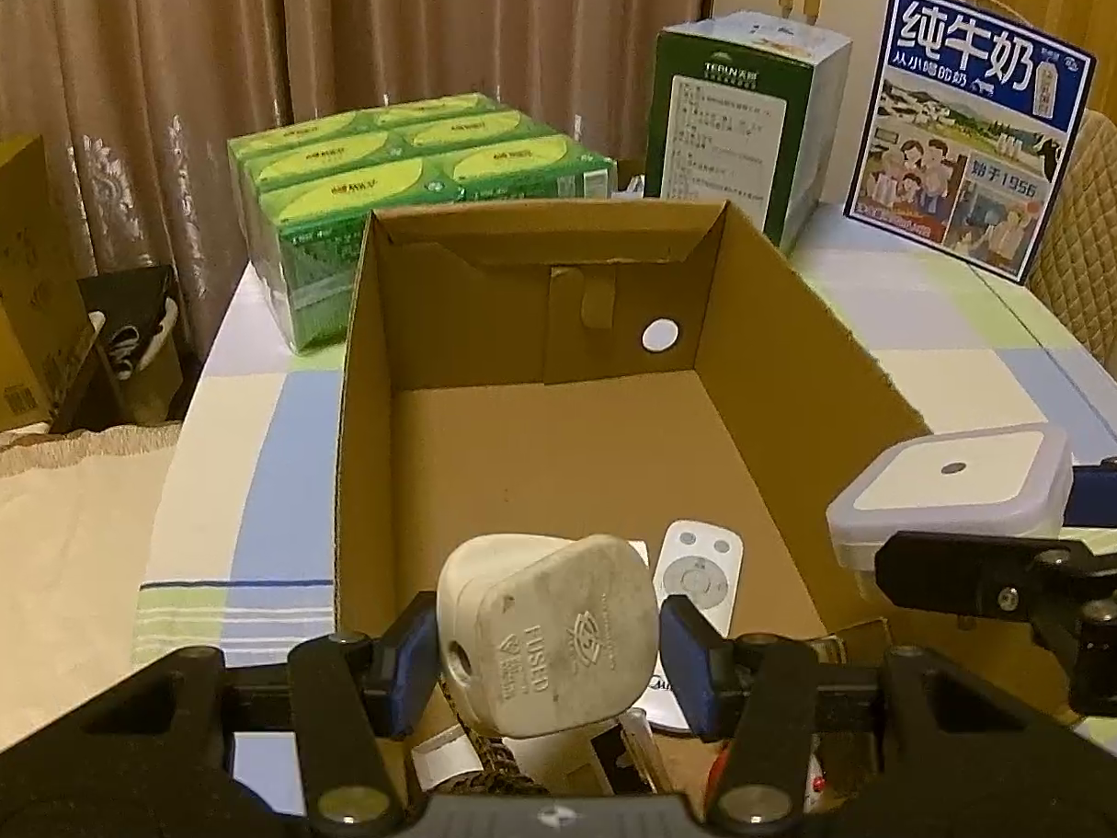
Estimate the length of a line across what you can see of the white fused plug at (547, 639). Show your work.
True size ≈ 4.2 cm
Opposite edges: (547, 536), (547, 736)
Apparent size = 736 - 536 = 200 px
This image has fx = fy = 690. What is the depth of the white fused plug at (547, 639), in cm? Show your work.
Depth = focal length · true size / apparent size = 690 · 4.2 / 200 = 14.5 cm
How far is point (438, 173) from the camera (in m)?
0.472
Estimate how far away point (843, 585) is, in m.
0.301
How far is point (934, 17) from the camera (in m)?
0.510
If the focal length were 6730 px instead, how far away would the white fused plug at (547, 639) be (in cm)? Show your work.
Depth = focal length · true size / apparent size = 6730 · 4.2 / 200 = 141.3 cm
